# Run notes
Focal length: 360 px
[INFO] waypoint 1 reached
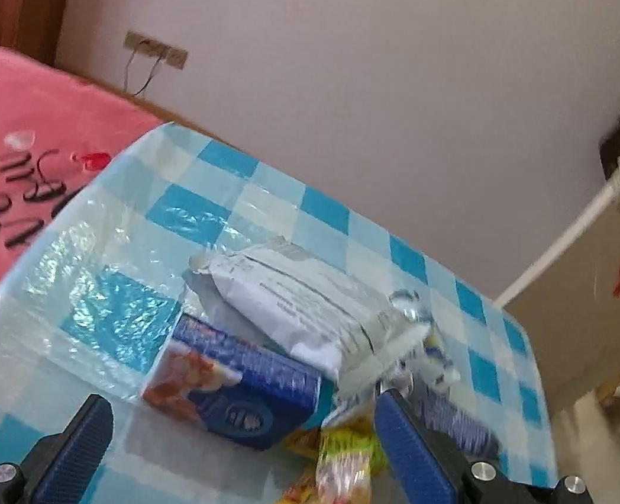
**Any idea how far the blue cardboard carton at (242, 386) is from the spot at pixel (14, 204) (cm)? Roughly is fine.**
37 cm

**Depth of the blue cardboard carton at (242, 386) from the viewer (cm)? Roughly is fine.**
14 cm

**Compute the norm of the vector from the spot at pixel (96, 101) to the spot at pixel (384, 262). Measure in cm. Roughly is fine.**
53 cm

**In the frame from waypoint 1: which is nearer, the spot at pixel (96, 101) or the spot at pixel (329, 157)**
the spot at pixel (96, 101)

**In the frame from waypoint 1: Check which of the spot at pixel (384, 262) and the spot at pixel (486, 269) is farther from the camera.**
the spot at pixel (486, 269)

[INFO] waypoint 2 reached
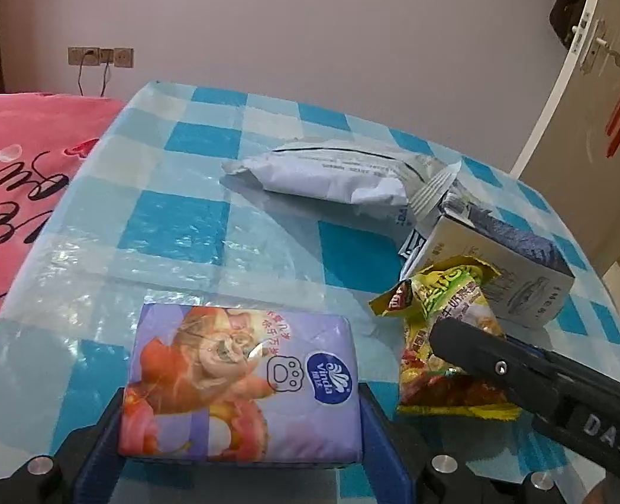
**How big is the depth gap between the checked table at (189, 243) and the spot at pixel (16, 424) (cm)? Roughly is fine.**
10 cm

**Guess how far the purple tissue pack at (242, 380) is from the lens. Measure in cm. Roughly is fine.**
10 cm

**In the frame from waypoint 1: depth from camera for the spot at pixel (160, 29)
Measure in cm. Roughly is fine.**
125 cm

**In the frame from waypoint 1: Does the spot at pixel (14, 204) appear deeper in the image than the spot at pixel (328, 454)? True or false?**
true

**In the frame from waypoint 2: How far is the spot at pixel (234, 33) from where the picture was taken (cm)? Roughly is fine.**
119 cm

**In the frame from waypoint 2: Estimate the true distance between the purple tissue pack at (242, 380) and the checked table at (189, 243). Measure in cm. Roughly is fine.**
11 cm

